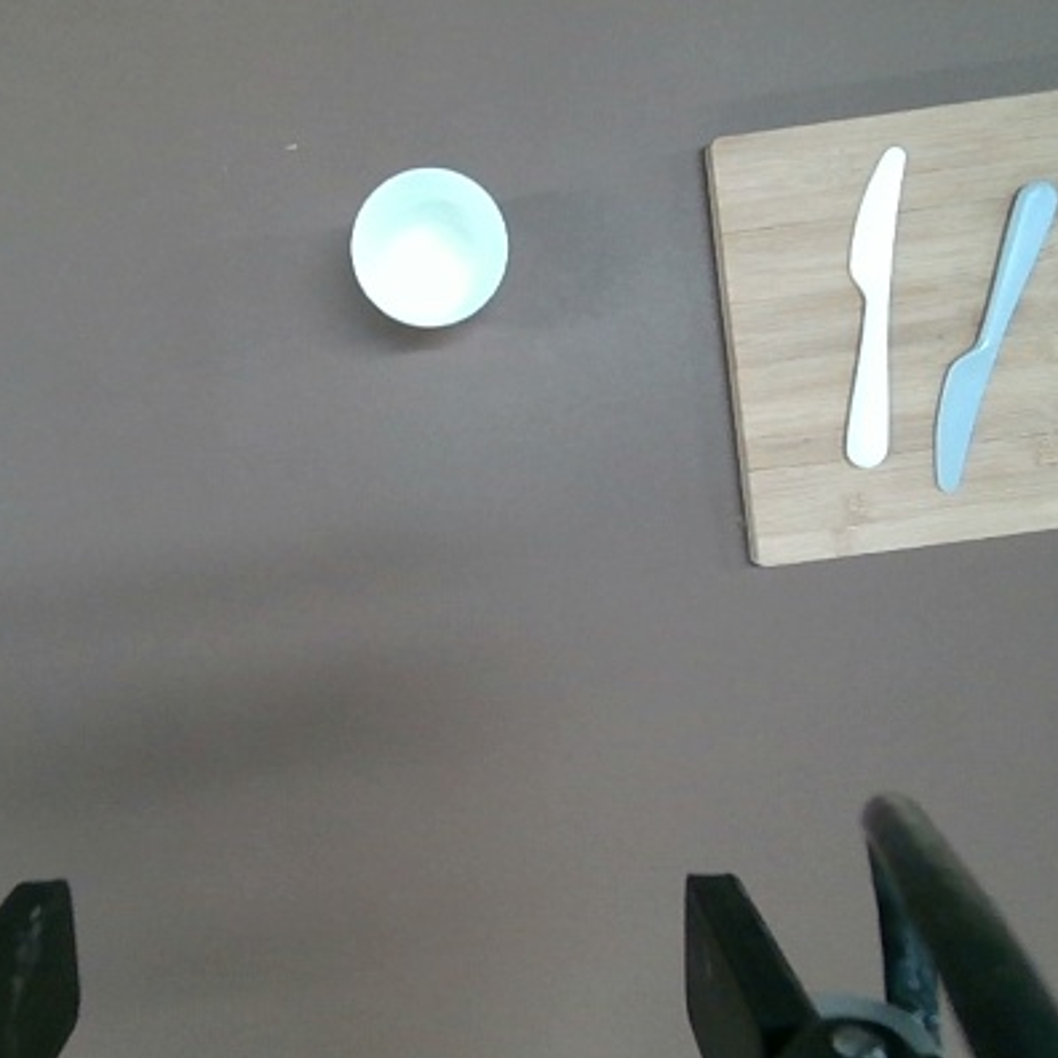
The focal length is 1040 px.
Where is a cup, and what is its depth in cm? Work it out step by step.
Pixel: (426, 231)
Edge pixels: (428, 169), (428, 327)
Size in pixels = 327 − 169 = 158 px
Real size ≈ 8.1 cm
Distance from the camera = focal length × real size / size in pixels = 1040 × 8.1 / 158 = 53.3 cm
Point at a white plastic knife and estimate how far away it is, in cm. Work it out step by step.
Pixel: (877, 217)
Edge pixels: (862, 466), (880, 159)
Size in pixels = √((880 − 862)² + (466 − 159)²) = 308 px
Real size ≈ 16.7 cm
Distance from the camera = focal length × real size / size in pixels = 1040 × 16.7 / 308 = 56.4 cm
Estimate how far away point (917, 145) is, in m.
0.558
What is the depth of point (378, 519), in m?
0.596
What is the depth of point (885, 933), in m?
0.154
